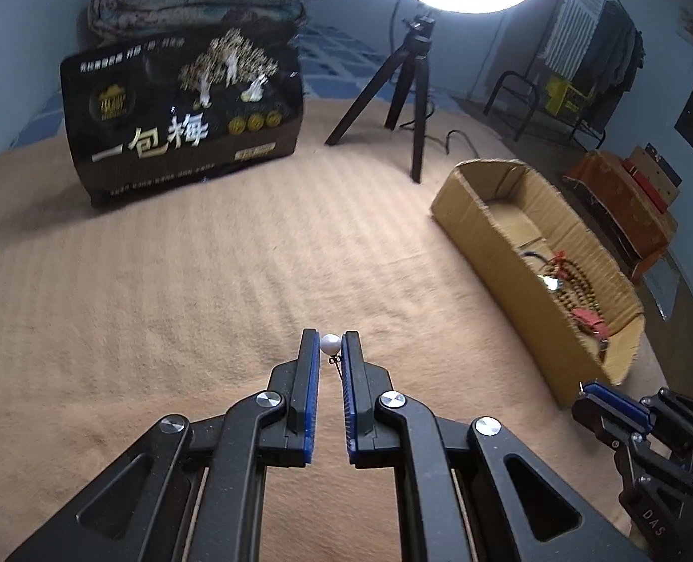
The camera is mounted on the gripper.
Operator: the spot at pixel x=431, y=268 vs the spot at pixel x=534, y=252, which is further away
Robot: the spot at pixel x=534, y=252
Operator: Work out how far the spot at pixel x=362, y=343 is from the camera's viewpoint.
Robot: approximately 21.5 cm
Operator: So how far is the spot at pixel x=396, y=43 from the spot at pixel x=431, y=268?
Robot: approximately 173.4 cm
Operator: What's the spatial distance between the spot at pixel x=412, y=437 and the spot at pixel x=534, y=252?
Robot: approximately 33.4 cm
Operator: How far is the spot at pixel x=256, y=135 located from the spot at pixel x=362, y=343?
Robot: approximately 21.9 cm
